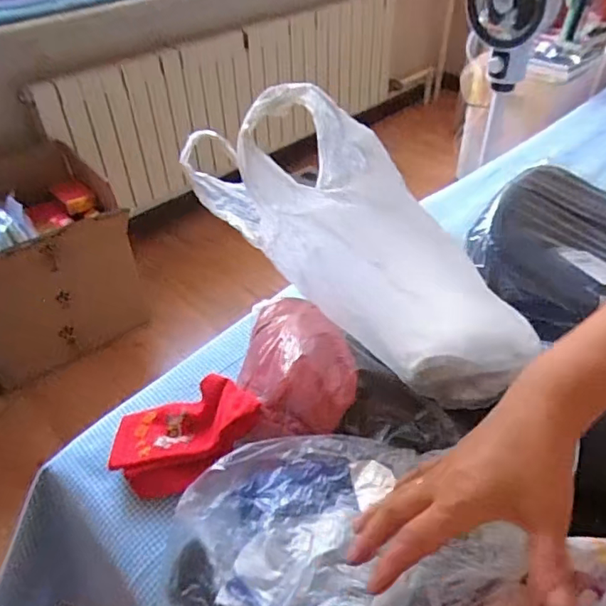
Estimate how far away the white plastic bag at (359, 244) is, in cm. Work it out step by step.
Edges: (195, 130), (491, 403)
Real size: about 36.0 cm
Size in the image = sqrt((491 - 195)^2 + (403 - 130)^2) = 403 px
Focal length: about 540 px
Depth = focal length * real size / size in the image = 540 * 36.0 / 403 = 48.2 cm
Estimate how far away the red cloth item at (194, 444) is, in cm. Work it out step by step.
Edges: (131, 489), (246, 389)
Real size: about 15.1 cm
Size in the image = sqrt((246 - 131)^2 + (489 - 389)^2) = 152 px
Depth = focal length * real size / size in the image = 540 * 15.1 / 152 = 53.6 cm
